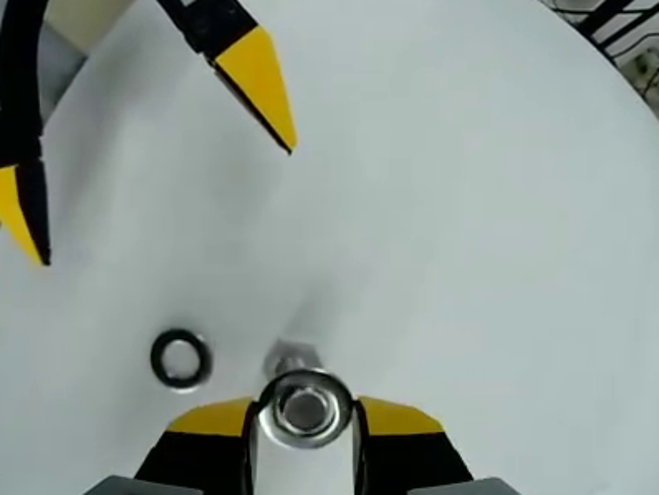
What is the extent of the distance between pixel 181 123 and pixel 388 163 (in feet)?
0.41

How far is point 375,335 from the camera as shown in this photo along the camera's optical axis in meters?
0.19

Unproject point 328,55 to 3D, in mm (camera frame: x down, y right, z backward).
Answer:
(-125, 2, -205)

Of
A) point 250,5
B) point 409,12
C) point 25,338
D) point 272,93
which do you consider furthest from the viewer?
point 409,12

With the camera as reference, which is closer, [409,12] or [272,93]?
[272,93]

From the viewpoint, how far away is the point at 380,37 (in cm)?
21.3

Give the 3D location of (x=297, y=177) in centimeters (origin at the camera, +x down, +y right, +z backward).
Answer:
(-3.9, -1.8, -19.3)

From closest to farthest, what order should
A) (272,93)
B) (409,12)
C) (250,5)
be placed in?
(272,93), (250,5), (409,12)

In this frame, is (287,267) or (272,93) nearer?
(272,93)

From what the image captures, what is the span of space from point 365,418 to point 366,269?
0.10 meters

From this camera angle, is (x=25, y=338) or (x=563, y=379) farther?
(x=563, y=379)

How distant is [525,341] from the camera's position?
0.21 meters

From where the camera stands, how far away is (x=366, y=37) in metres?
0.21

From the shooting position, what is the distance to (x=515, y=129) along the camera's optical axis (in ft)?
0.74

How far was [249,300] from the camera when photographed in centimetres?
18.2

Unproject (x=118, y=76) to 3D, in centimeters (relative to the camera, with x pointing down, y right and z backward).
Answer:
(-11.4, -13.5, -18.1)

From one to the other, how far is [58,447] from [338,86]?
0.982 ft

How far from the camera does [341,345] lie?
7.43 inches

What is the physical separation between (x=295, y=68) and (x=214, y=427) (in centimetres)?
20.0

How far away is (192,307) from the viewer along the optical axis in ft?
0.58

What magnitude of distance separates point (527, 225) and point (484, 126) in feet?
0.24

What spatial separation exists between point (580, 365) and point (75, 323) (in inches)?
14.20

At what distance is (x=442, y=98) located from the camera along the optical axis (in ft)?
0.71
